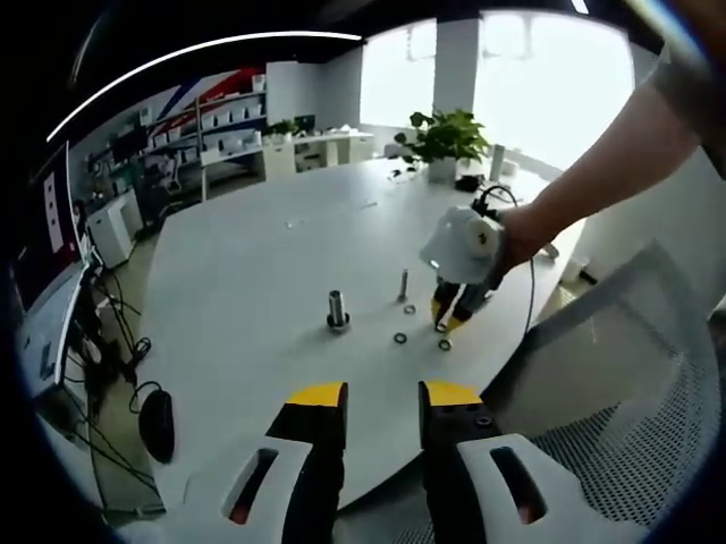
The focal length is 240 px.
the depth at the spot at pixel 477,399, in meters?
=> 0.087 meters.
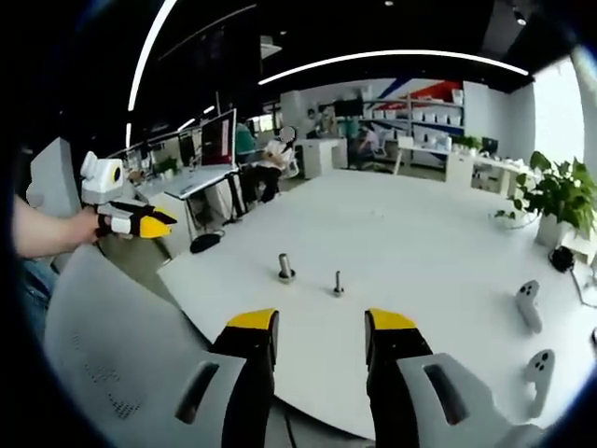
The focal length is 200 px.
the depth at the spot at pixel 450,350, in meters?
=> 0.208 meters.
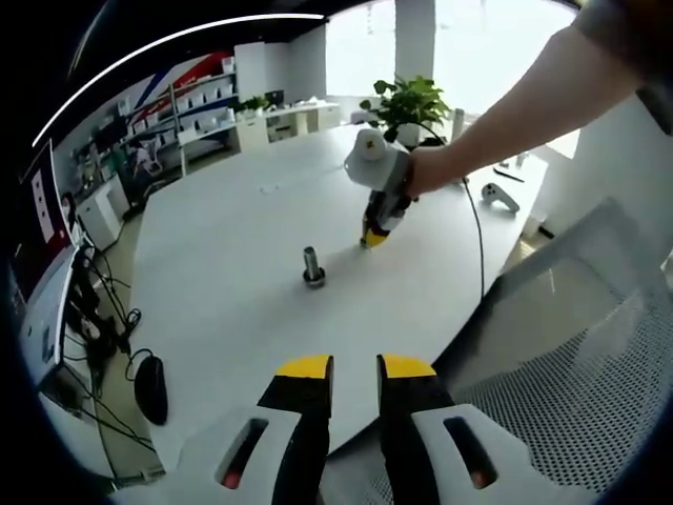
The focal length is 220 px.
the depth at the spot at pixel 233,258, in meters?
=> 0.385 meters.
